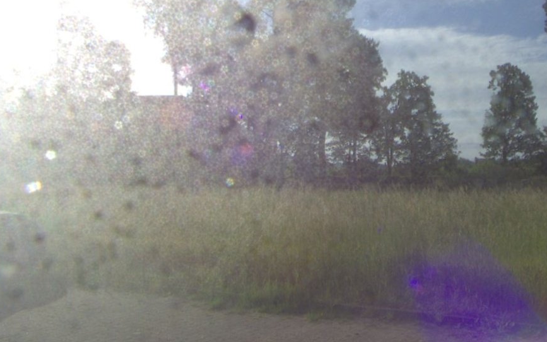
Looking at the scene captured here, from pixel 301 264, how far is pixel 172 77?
47.3 metres

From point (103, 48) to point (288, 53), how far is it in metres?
28.9

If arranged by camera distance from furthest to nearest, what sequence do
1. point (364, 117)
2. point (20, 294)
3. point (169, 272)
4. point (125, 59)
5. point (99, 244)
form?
point (125, 59), point (364, 117), point (99, 244), point (169, 272), point (20, 294)

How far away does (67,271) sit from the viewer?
10038 mm

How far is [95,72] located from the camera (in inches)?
2901

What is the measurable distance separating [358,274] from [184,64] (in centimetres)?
4822

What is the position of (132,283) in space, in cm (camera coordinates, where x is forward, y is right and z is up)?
(925, -205, -159)

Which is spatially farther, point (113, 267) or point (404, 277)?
point (113, 267)

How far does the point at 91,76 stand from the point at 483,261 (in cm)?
7081

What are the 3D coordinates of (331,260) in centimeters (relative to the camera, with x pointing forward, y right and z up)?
(826, 78, -115)

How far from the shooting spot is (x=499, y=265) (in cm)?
733

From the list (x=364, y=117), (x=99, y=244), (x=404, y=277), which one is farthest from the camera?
(x=364, y=117)

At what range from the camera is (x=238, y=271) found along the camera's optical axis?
29.5ft

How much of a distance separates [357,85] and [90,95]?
34024 mm

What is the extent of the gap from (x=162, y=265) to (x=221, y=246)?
3.19 ft

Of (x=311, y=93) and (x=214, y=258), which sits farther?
(x=311, y=93)

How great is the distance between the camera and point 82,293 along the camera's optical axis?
8.93 m

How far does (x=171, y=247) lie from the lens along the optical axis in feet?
33.5

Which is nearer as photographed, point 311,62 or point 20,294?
point 20,294

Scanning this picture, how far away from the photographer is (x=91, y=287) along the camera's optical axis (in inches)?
370

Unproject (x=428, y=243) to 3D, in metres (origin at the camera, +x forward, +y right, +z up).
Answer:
(8.03, 2.04, -0.93)

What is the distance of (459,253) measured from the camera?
9267 millimetres

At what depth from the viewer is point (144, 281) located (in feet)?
30.3
